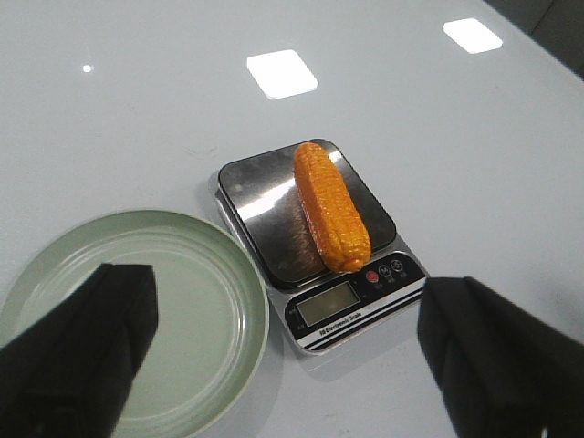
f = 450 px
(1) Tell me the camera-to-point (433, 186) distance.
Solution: It's about 52.4 cm away.
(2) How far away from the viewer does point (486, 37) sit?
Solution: I'd say 75.9 cm.
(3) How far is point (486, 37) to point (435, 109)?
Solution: About 24.5 cm apart.
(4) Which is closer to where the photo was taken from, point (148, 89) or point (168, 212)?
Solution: Closer: point (168, 212)
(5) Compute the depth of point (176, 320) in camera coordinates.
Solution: Somewhere near 36.6 cm.
